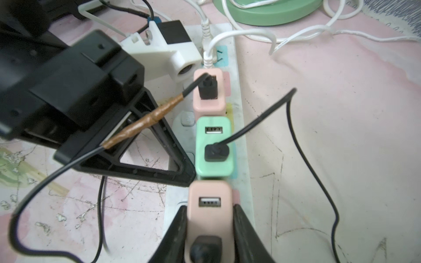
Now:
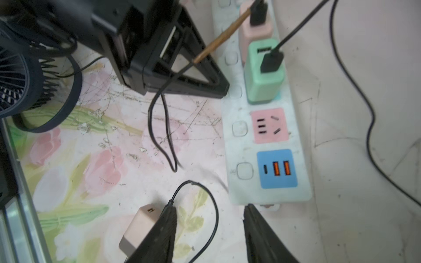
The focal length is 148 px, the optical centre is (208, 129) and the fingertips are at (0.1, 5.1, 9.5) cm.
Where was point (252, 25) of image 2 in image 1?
[202, 98]
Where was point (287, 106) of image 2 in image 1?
[244, 188]
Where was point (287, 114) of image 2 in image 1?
[243, 198]
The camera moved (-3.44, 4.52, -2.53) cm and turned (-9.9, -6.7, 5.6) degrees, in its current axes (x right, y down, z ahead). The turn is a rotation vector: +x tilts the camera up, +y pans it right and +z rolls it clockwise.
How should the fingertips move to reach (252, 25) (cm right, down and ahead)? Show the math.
In image 1: (202, 98)
Lens distortion: small, but non-square pixels can throw off triangulation
Depth ~ 13.1 cm
Right of the camera ~ 4.0 cm
Down from the camera ~ -8.7 cm
From the fingertips = (right, down, depth) - fingertips = (4.0, -8.7, 13.1) - (0.1, 5.1, 9.5) = (3.9, -13.8, 3.6) cm
Is that point where the fingertips would close? no
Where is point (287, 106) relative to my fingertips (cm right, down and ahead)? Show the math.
In image 1: (244, 188)
Lens distortion: small, but non-square pixels can throw off triangulation
Depth ~ 15.7 cm
Right of the camera ~ 8.5 cm
Down from the camera ~ -2.3 cm
From the fingertips = (right, down, depth) - fingertips = (8.5, -2.3, 15.7) - (0.1, 5.1, 9.5) = (8.4, -7.4, 6.2) cm
Is that point where the fingertips would close? no
